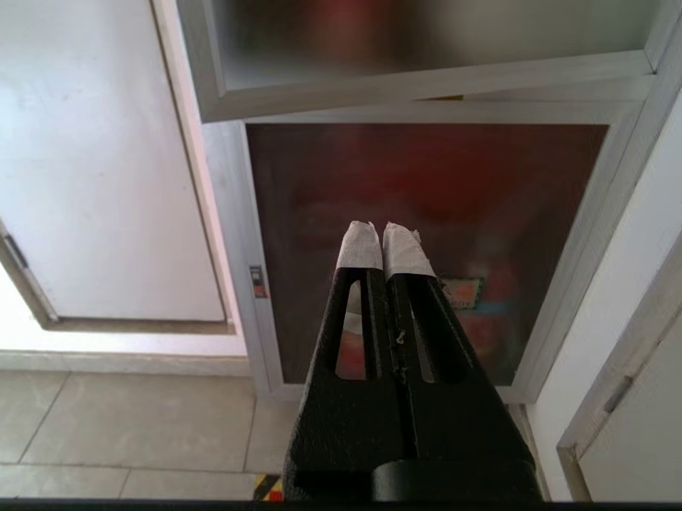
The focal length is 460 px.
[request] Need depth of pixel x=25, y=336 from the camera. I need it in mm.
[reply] roughly 1365 mm
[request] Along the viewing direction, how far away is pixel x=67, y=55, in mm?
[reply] roughly 872 mm
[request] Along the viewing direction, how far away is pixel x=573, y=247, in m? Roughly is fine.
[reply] roughly 0.84 m
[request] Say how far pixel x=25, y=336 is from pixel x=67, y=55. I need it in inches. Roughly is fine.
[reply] roughly 35 in
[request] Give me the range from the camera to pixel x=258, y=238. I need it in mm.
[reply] roughly 852 mm
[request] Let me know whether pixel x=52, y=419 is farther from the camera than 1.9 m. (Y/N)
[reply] N
